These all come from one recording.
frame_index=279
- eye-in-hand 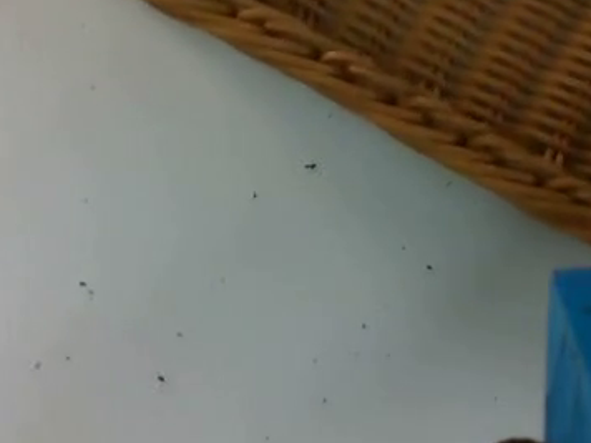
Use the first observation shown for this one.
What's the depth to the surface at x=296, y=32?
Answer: 27.9 cm
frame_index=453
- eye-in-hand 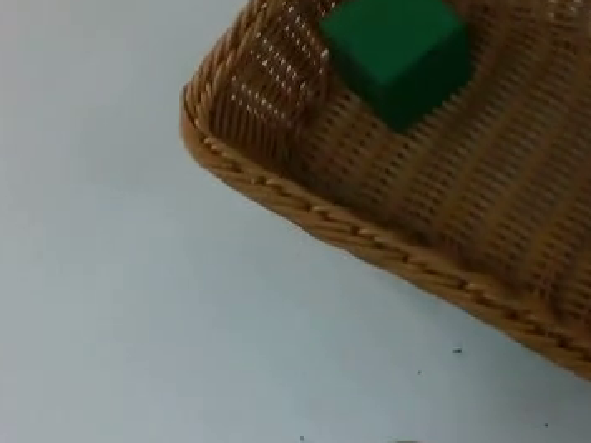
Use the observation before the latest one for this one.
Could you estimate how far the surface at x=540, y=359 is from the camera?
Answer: 31.2 cm
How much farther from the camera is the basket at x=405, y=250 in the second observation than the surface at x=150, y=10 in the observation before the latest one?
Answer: 6.1 cm
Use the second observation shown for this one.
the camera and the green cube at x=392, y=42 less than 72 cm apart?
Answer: Yes
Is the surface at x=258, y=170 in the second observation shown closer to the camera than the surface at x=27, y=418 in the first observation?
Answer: No
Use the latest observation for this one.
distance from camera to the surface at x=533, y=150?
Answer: 48.6 cm
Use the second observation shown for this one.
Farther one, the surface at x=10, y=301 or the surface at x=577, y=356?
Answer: The surface at x=10, y=301
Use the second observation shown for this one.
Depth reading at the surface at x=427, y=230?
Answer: 48.0 cm
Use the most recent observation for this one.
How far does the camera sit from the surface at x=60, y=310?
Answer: 51.6 cm
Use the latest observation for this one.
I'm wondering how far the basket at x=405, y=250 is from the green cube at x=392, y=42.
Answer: 10.5 cm
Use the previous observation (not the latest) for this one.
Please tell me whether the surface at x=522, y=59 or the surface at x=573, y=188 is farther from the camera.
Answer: The surface at x=522, y=59
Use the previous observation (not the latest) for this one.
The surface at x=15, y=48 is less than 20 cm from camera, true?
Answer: No
